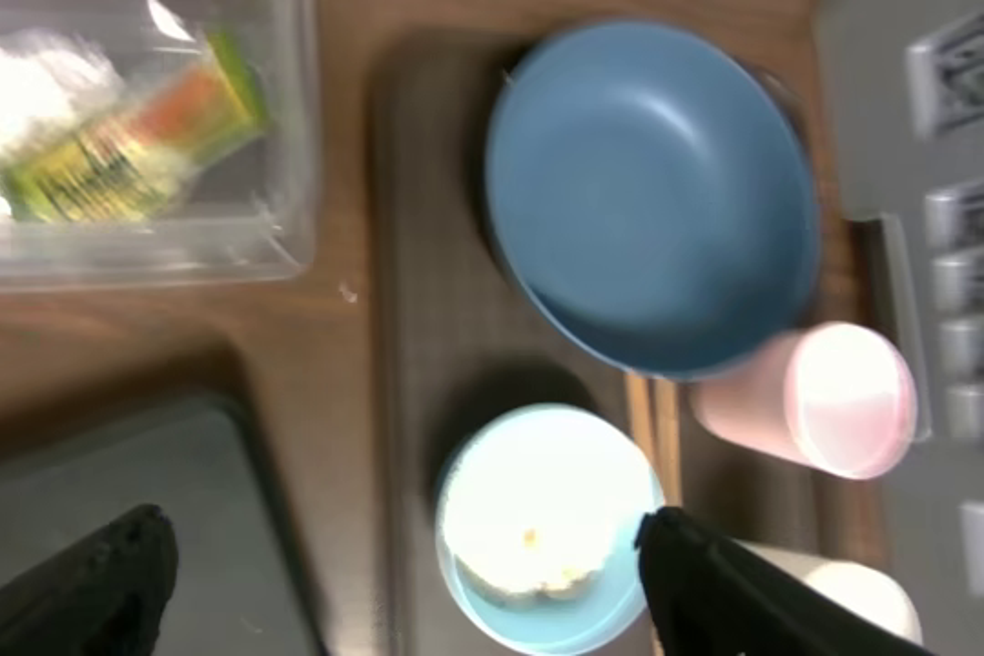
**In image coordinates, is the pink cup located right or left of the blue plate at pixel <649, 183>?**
right

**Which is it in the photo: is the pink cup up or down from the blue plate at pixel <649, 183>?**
down

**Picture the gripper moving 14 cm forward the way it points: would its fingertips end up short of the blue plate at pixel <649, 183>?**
Yes.

